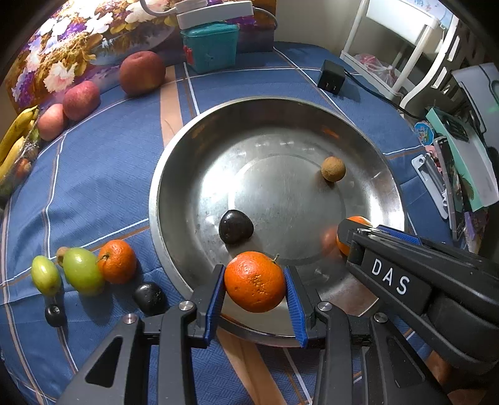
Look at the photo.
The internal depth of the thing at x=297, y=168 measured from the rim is 3 cm.
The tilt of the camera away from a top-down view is 24°.
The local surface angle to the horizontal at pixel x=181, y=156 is 56°.
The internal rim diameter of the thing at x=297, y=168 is 21 cm.
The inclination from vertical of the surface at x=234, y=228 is 73°.
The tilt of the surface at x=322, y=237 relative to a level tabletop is 2°.
